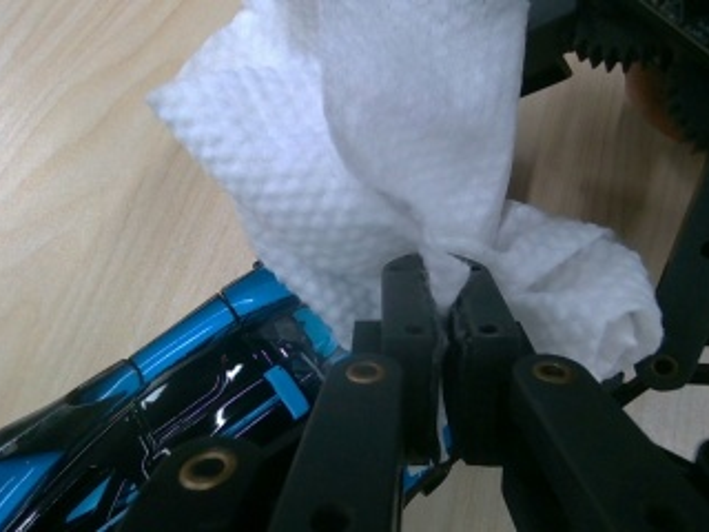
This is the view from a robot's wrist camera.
Measured from the camera, the spot at pixel (694, 375) is 83 mm away.
Taking depth into account, the spot at pixel (521, 165) and the spot at pixel (694, 375) are 95 mm apart.
With the spot at pixel (408, 278) set to zero depth, the spot at pixel (83, 207) sits at 66 mm.
The camera depth at the spot at pixel (69, 304) is 142 mm.
distance from the spot at pixel (408, 278) to the spot at pixel (69, 304) is roughly 106 mm
The direct distance between the spot at pixel (466, 58) and the spot at pixel (83, 207) works out to 127 mm.
Comparing how far the spot at pixel (521, 165) and the spot at pixel (466, 58) are from the camera, the farther is the spot at pixel (521, 165).
